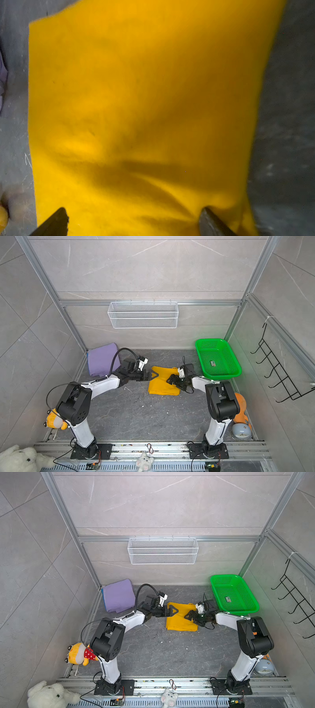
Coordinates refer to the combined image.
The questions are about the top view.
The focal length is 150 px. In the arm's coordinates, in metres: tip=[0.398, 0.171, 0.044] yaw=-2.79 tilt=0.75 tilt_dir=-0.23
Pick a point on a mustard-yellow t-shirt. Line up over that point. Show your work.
Mustard-yellow t-shirt: pixel (138, 100)
Spot straight below the gripper: (153, 202)
Gap right in the picture ≈ -0.008 m
Gap up in the picture ≈ 0.069 m
Picture right, in the arm's axes = (cos(yaw), sin(yaw)) = (cos(-2.79), sin(-2.79)) = (-0.939, -0.344)
Picture up, in the arm's axes = (-sin(yaw), cos(yaw)) = (0.344, -0.939)
Move = gap right · picture right + gap up · picture up = -0.008 · (-0.939, -0.344) + 0.069 · (0.344, -0.939) = (0.031, -0.062) m
Goal = tip + move = (0.398, 0.171) + (0.031, -0.062) = (0.429, 0.109) m
Distance to move = √(0.031² + (-0.062)²) = 0.069 m
Lined up before moving (within 0.02 m)? 0.069 ≥ 0.02, so no
